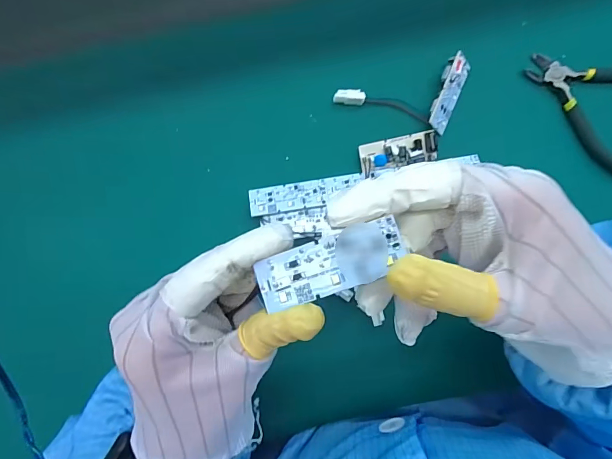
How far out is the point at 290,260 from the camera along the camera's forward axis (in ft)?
0.536

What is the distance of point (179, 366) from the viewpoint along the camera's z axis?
160 mm

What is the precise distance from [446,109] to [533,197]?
19.5cm

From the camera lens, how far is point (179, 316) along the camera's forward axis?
151 millimetres

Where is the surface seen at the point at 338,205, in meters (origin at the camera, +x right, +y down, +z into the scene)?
(0.014, -0.010, 0.163)

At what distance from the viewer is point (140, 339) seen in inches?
5.92

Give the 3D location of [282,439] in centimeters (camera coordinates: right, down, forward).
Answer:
(-2.0, 17.9, 32.1)

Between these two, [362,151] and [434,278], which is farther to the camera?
[362,151]

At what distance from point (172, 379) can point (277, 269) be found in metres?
0.063

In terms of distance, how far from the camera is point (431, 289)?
14.2cm

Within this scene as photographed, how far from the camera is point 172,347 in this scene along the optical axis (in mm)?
155

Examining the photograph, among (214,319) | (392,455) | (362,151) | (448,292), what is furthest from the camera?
(362,151)

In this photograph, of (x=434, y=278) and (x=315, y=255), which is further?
(x=315, y=255)

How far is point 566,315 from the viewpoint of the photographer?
0.475 ft

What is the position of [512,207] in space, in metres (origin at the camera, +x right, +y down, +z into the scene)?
(0.081, -0.009, 0.149)

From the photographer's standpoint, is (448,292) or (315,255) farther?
(315,255)

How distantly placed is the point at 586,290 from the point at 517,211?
40mm

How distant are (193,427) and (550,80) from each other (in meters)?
0.369

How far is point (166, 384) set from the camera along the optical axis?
15.7 cm

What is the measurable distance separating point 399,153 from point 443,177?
0.170 meters

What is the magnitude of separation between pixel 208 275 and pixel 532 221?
0.426 feet

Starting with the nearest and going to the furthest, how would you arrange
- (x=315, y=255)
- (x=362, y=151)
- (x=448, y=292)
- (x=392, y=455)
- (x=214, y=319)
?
(x=448, y=292) < (x=315, y=255) < (x=214, y=319) < (x=392, y=455) < (x=362, y=151)

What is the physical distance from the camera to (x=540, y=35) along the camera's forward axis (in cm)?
78.2
